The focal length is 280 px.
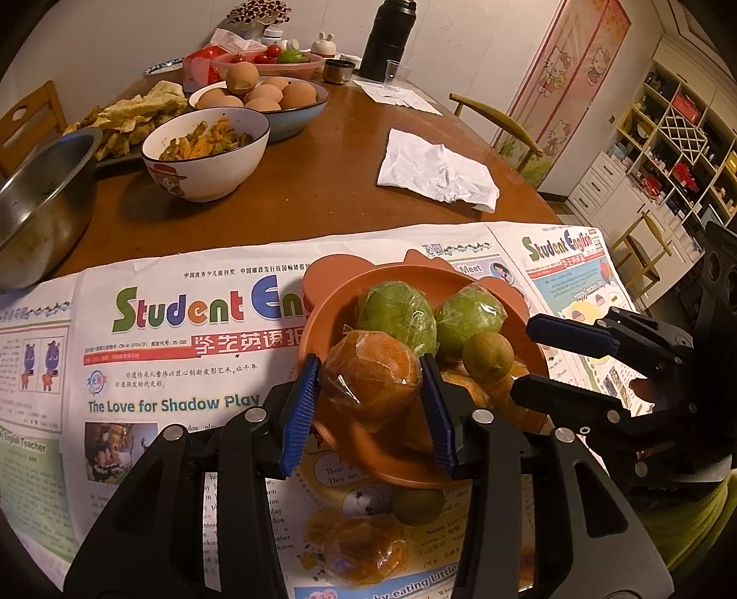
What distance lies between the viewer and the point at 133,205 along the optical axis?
0.614ft

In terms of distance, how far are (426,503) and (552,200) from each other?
3110 mm

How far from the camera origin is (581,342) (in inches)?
5.02

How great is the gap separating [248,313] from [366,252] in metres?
0.095

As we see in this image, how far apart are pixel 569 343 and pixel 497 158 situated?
443 mm

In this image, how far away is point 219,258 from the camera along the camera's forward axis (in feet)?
0.559

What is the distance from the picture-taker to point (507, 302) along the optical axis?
7.30 inches

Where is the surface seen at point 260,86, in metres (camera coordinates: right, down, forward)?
(-0.135, -0.260, 0.267)

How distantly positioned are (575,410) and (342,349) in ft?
0.337

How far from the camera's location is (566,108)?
128.8 centimetres

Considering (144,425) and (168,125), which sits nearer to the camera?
(144,425)

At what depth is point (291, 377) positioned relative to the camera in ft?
0.479

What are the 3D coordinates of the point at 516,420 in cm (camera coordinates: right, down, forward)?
(8.2, 7.0, 13.1)

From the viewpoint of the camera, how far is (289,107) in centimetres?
28.1

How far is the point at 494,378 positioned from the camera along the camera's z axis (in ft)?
0.420

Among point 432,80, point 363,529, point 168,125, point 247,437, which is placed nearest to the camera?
point 247,437

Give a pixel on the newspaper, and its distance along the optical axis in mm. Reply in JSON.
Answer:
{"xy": [184, 368], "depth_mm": 128}

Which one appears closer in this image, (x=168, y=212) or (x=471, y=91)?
(x=168, y=212)
